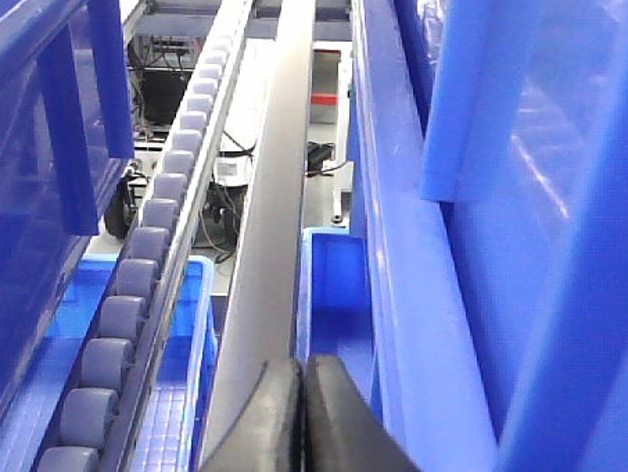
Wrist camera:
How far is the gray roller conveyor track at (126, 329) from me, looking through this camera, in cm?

Around 39.2cm.

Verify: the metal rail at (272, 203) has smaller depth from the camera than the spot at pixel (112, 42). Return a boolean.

False

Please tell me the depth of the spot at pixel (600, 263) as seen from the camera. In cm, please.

Around 7.8cm.

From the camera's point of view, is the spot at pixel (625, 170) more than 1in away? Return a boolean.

True

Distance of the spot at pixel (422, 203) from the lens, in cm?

Around 21.4cm.

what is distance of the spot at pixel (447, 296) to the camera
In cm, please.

Around 17.5cm.

